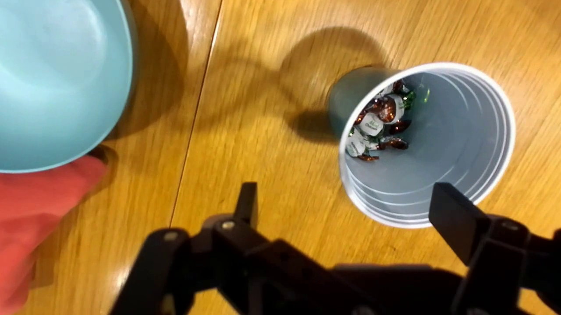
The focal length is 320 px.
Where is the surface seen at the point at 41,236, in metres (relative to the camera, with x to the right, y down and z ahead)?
(-0.186, 0.060, 0.248)

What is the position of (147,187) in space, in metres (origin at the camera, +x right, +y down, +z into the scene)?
(-0.125, 0.027, 0.295)

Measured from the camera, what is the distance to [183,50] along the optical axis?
0.829 ft

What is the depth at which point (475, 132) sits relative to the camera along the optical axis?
211 millimetres

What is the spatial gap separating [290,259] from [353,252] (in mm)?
277

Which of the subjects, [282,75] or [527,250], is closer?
[527,250]

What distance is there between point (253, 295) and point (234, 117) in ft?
0.650

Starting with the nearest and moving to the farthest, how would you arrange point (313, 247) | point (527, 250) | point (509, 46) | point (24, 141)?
point (527, 250) → point (24, 141) → point (509, 46) → point (313, 247)

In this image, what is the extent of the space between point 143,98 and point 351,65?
174mm

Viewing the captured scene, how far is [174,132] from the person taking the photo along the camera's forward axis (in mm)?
277

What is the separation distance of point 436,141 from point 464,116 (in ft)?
0.115

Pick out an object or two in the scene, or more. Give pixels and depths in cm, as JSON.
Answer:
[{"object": "cup", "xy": [460, 127], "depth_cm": 22.6}, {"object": "bowl", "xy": [65, 96], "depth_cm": 24.9}, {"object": "crumpled red cloth", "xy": [35, 222], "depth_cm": 23.7}]

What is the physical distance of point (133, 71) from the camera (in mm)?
188

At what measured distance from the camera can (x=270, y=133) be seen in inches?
11.23

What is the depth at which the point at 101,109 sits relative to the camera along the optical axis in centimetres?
23.4

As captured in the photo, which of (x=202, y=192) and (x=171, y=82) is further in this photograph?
(x=202, y=192)

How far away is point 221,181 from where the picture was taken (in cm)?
29.9

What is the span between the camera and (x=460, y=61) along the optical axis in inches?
10.91
